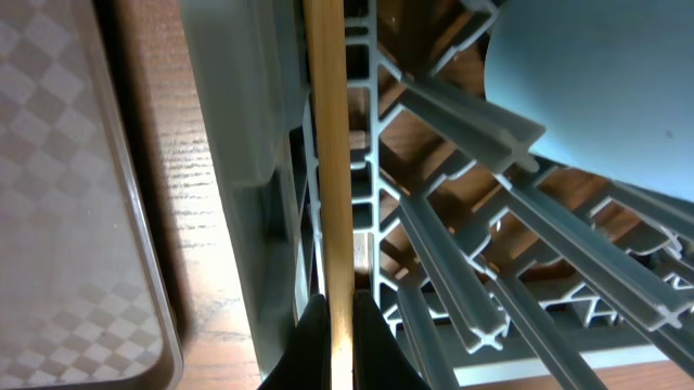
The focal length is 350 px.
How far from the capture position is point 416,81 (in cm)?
13.0

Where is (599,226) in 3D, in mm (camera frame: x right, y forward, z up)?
(145, 198, -19)

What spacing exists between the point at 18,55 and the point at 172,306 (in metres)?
0.133

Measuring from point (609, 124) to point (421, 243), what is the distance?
0.070m

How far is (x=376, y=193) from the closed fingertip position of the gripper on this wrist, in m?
0.072

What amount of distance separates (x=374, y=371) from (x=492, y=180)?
0.141 m

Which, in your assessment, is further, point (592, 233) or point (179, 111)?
point (179, 111)

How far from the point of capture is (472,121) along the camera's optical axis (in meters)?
0.084

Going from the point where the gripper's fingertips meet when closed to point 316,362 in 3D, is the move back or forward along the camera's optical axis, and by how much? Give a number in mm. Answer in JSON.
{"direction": "back", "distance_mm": 31}

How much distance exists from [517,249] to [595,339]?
0.236ft

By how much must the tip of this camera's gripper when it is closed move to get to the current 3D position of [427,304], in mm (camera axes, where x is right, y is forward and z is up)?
(46, 98, -26)

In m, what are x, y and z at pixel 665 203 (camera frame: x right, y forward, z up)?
(0.139, 0.150, -0.004)

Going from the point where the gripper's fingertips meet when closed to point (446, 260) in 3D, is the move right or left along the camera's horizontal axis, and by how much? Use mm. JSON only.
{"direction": "right", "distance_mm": 35}

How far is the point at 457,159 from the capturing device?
6.03 inches

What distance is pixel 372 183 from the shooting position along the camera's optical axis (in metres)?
0.154

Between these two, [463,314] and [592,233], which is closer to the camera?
[463,314]

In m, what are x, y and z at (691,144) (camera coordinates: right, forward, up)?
(0.070, 0.070, 0.010)

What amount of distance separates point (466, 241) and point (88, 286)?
194 mm

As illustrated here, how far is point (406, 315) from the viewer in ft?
0.558

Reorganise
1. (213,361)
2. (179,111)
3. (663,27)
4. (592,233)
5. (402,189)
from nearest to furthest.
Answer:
(663,27), (592,233), (179,111), (402,189), (213,361)

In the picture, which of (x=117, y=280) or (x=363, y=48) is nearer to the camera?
(x=363, y=48)

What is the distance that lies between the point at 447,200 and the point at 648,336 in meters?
0.105

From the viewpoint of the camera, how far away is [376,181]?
15.4 centimetres

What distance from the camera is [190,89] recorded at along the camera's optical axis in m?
0.148

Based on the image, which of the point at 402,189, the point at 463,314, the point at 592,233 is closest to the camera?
the point at 463,314

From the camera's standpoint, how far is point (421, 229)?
0.456 feet

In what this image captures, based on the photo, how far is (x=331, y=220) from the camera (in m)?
0.087
